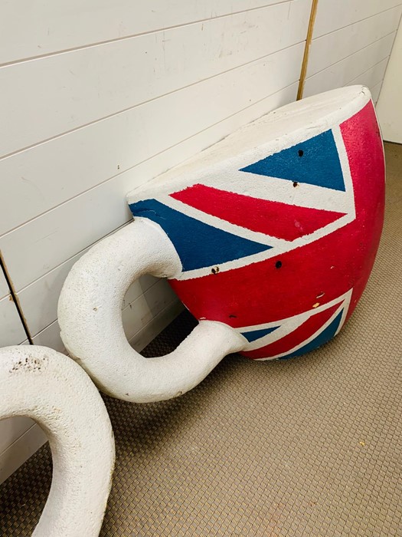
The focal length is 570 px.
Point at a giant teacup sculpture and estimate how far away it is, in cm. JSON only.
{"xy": [240, 247], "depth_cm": 128.0}
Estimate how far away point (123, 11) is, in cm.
114.3
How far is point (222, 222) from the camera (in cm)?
125.8
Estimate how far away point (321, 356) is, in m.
1.585
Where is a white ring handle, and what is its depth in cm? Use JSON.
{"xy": [106, 324], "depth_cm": 116.5}
